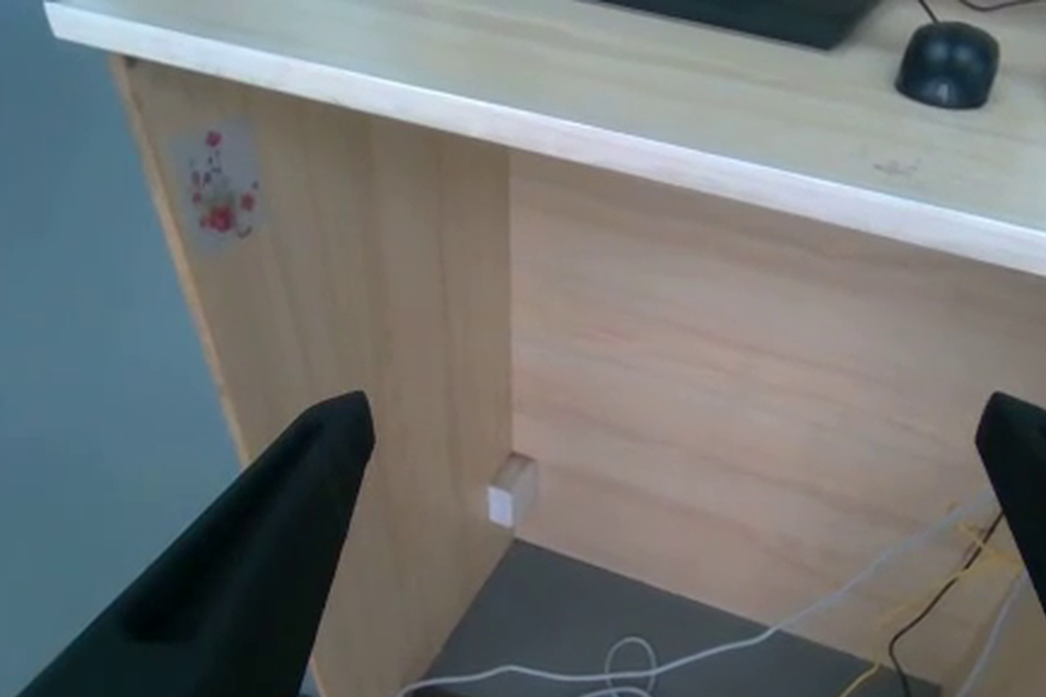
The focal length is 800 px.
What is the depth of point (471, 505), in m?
1.105
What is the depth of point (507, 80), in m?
0.359
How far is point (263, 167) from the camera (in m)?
0.567
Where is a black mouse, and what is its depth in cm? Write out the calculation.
Position in the image: (948, 68)
Edges: (907, 51), (992, 79)
Size in pixels = sqrt((992 - 907)**2 + (79 - 51)**2) = 89 px
True size ~ 4.9 cm
Distance from the camera = focal length * true size / size in pixels = 800 * 4.9 / 89 = 44.0 cm
